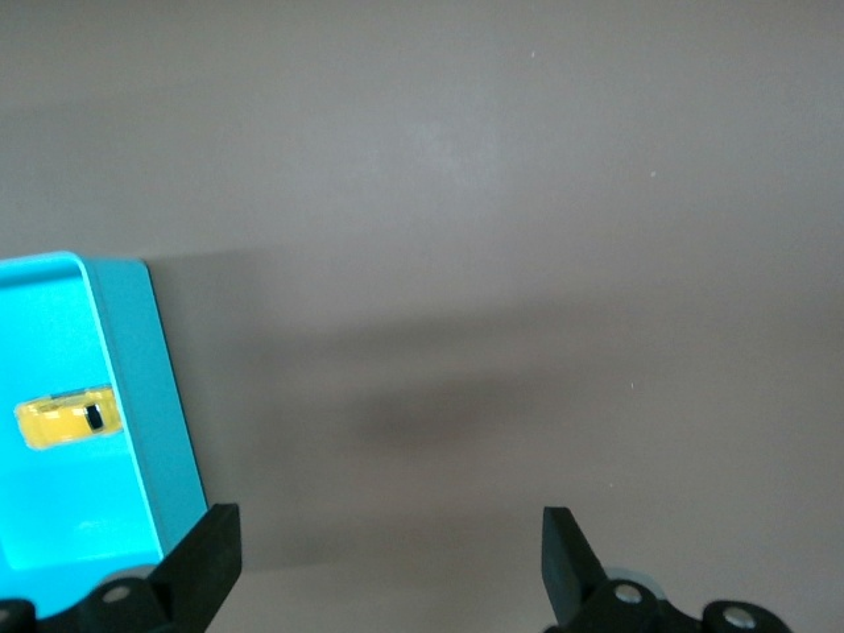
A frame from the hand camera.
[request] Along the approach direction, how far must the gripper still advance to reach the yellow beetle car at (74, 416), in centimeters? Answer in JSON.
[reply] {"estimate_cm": 28.1}
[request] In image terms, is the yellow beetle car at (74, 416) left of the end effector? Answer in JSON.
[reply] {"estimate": true}
